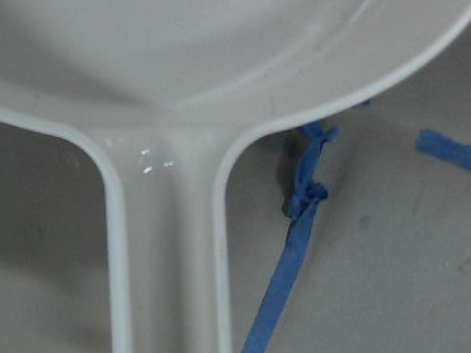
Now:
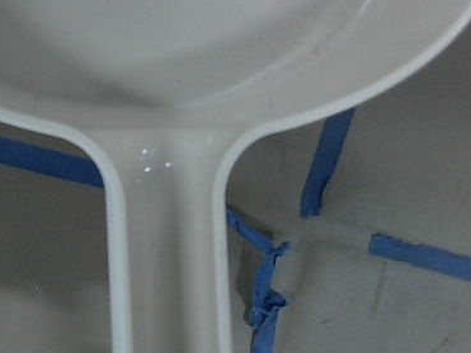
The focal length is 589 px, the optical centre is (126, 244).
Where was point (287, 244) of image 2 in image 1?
[336, 130]
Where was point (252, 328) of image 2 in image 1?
[289, 220]
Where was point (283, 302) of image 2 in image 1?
[324, 194]
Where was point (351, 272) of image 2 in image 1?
[394, 169]
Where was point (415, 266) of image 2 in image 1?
[461, 167]
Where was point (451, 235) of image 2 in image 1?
out of view
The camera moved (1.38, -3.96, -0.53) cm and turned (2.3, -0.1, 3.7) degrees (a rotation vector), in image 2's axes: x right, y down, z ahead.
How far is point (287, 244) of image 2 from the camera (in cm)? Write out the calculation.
In image 1: (336, 130)
Lens distortion: small
With the camera's turn undone = (336, 130) rotated by (-2.3, 0.1, -3.7) degrees = (329, 141)
Shift in y = 141 - 244 = -103 px
Pixels from centre = 141 - 244 = -103 px
Depth = (focal length × move down - pixels from centre × move ahead) / shift = (589 × (-3.96) - (-103) × (-0.53)) / (-103) = (-2332.44 - 54.59) / (-103) = -2387.03 / (-103) = 23.2 cm
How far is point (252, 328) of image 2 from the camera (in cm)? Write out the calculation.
In image 1: (289, 220)
Lens distortion: small
With the camera's turn undone = (289, 220) rotated by (-2.3, 0.1, -3.7) degrees = (289, 233)
Shift in y = 233 - 328 = -95 px
Pixels from centre = 233 - 244 = -11 px
Depth = (focal length × move down - pixels from centre × move ahead) / shift = (589 × (-3.96) - (-11) × (-0.53)) / (-95) = (-2332.44 - 5.83) / (-95) = -2338.27 / (-95) = 24.6 cm
